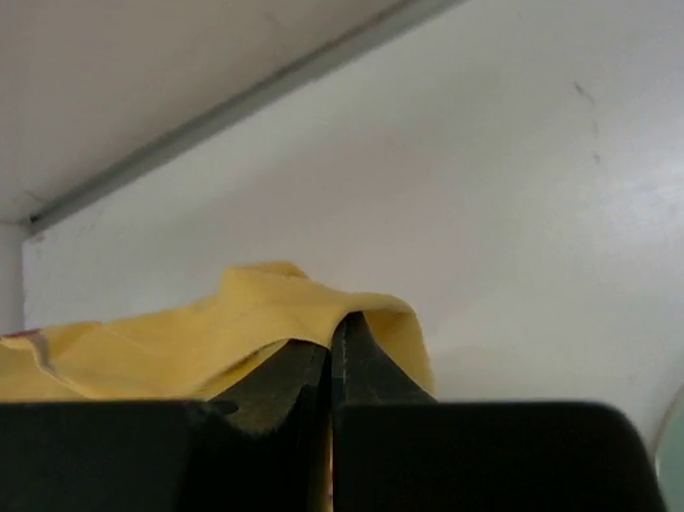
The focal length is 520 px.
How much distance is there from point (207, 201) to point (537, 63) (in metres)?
0.37

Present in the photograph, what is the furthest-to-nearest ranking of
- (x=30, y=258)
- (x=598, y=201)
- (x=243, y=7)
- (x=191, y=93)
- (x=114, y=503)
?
(x=30, y=258)
(x=191, y=93)
(x=243, y=7)
(x=598, y=201)
(x=114, y=503)

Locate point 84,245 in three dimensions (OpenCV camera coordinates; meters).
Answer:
(-0.357, -0.015, 0.724)

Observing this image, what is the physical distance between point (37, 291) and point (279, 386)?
0.83 meters

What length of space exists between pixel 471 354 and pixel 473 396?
3.2 centimetres

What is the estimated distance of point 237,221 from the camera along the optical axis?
55.4 cm

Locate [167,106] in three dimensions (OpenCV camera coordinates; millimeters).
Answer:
(-194, -166, 576)

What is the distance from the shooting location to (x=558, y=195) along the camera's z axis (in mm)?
371

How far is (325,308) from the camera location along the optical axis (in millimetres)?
137

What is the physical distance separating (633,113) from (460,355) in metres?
0.21

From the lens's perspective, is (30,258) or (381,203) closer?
(381,203)

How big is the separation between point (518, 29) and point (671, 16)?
10.5cm

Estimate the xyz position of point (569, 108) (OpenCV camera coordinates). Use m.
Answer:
(0.168, -0.109, 0.372)

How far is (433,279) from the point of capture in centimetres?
42.0

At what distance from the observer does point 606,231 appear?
352 mm

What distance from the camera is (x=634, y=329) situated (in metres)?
0.34

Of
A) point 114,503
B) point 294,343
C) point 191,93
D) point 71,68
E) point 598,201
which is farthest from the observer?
point 191,93

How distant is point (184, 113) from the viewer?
1.954ft

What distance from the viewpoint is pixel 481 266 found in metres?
0.40

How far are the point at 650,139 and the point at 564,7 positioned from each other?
0.407ft

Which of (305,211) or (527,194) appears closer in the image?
(527,194)

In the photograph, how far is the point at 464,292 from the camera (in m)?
0.41

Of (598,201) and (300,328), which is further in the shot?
(598,201)
